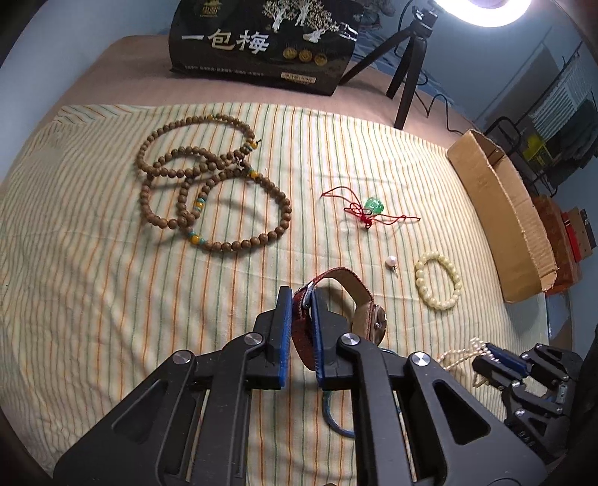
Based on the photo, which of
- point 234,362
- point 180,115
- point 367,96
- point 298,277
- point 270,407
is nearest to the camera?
point 234,362

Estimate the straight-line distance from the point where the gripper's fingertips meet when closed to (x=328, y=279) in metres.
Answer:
0.037

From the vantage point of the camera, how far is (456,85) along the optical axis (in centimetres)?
122.7

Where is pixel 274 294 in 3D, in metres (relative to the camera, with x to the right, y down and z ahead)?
(-0.017, 0.038, 0.146)

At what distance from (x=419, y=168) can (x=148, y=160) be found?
29.8cm

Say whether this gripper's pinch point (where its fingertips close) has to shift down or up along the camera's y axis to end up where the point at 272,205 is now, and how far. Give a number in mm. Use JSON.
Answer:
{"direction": "up", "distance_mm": 58}

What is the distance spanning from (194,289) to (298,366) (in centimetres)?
8.2

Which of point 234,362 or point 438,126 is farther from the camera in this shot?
point 438,126

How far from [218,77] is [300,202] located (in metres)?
0.219

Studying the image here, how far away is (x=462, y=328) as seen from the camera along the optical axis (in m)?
0.173

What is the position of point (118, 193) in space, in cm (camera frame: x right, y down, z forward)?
(-14.3, -3.4, 13.8)

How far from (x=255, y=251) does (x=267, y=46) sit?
0.819ft

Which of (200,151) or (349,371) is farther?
(200,151)

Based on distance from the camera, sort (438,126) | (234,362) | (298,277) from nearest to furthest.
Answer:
(234,362), (298,277), (438,126)

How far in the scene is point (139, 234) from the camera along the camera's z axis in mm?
133

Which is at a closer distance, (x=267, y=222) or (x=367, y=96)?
(x=267, y=222)

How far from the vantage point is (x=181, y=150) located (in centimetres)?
16.8

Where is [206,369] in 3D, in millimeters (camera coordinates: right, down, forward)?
(-33, 48, 67)

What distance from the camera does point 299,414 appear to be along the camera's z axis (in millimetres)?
115

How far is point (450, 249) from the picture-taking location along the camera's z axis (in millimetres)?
210

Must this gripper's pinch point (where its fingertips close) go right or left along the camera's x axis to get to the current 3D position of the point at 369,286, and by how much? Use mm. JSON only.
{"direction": "right", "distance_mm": 53}

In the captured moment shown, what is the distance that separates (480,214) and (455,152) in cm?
10.7

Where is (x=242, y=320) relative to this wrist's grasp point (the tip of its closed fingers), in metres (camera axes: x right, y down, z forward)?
(-0.035, 0.017, 0.002)

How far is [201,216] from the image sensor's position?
0.504 ft

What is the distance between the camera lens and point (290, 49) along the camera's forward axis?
216mm

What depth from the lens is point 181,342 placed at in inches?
4.55

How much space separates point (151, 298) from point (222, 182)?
0.101m
